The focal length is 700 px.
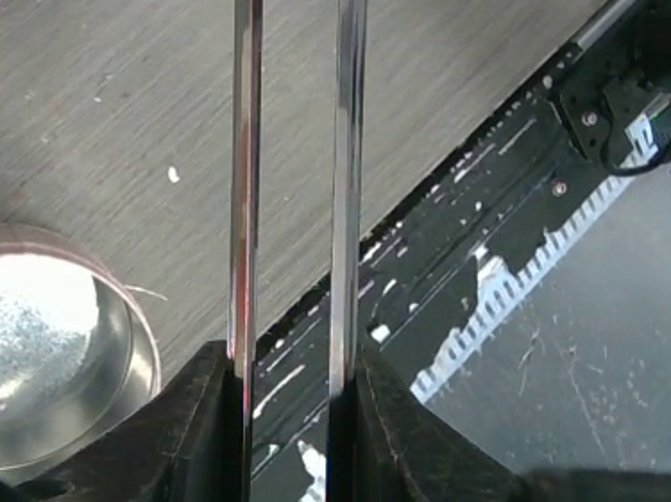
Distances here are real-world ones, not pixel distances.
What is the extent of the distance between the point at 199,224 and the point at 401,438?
32.7 cm

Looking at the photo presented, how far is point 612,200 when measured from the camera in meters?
0.572

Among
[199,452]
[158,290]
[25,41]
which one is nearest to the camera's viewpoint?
[199,452]

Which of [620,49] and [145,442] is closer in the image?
[145,442]

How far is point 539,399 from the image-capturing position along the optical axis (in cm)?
58.0

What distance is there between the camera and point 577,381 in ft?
1.960

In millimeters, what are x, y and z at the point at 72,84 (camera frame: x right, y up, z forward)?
(-135, 85, 355)

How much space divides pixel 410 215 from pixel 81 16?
0.239m

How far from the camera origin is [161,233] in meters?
0.395

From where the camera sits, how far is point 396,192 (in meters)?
0.470

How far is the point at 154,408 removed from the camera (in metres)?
0.103

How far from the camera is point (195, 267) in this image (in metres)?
0.410

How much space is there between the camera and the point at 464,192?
497 millimetres

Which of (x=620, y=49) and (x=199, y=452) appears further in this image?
(x=620, y=49)

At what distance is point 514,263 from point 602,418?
0.196 m

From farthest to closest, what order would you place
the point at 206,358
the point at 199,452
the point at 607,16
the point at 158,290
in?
the point at 607,16 → the point at 158,290 → the point at 206,358 → the point at 199,452

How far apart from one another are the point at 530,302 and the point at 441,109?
174mm

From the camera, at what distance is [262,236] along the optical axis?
1.400 feet

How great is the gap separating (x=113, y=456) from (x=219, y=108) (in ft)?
1.092

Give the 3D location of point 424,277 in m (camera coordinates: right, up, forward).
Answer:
(0.062, -0.019, 0.496)

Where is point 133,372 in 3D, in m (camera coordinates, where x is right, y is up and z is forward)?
(-0.114, -0.069, 0.388)

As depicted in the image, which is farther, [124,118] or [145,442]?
[124,118]

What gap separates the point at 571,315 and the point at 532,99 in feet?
0.593
